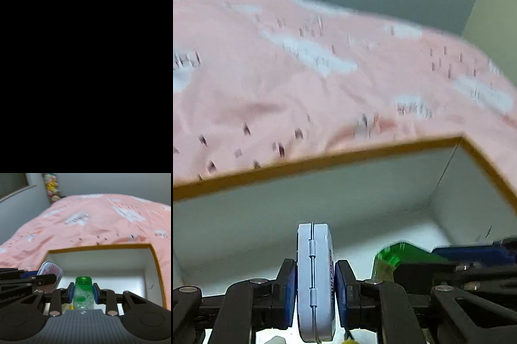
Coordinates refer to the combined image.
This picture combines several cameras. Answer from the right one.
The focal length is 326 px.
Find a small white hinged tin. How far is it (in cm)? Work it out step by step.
Location: (313, 278)
Opposite edges: (297, 284), (334, 283)
Span in the image = √((334 - 297)² + (284 - 283)²) = 37 px
True span ≈ 1.4 cm
Distance from the camera = focal length · true span / span in the image = 326 · 1.4 / 37 = 12.3 cm
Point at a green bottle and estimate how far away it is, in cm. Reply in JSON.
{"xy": [399, 254], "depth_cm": 18.1}
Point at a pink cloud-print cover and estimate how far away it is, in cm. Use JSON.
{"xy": [187, 96], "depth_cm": 44.1}
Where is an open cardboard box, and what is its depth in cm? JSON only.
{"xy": [317, 165], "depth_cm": 25.5}
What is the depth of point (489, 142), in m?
0.39
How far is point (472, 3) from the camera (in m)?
2.04
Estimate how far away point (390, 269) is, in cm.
17.6
